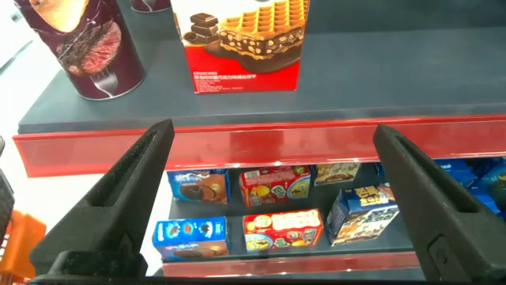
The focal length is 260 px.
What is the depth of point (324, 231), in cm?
53.6
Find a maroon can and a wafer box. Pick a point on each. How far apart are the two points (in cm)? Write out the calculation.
Maroon can: pixel (80, 26), depth ~ 19.7 cm
Wafer box: pixel (241, 36), depth ~ 20.2 cm
Offset in the image plane ~ 12.4 cm
Depth offset = 20.2 - 19.7 = 0.5 cm
Total distance = sqrt(offset in the image plane**2 + depth offset**2) = sqrt(12.4**2 + 0.5**2) = 12.4 cm
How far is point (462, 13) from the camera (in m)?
0.342
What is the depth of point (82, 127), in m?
0.226
